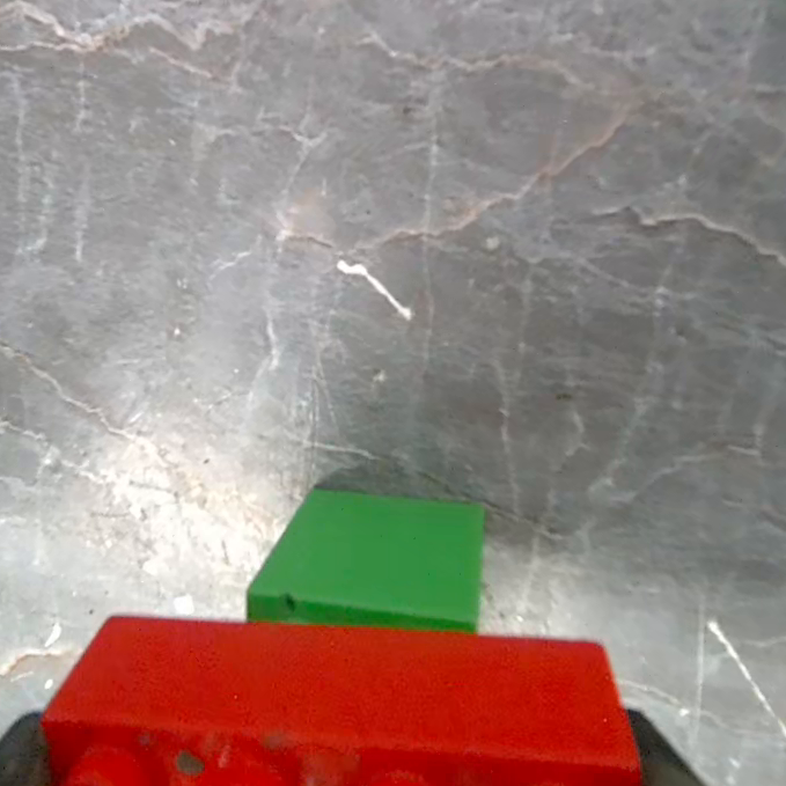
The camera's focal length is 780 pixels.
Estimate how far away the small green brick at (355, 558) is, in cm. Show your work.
Physical size ≈ 3.3 cm
Endpoints: (269, 554), (482, 565)
Size in pixels = sqrt((482 - 269)^2 + (565 - 554)^2) = 213 px
Distance = focal length * physical size / size in pixels = 780 * 3.3 / 213 = 12.1 cm
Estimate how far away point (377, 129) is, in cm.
13.4
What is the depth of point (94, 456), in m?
0.153
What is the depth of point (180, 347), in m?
0.146
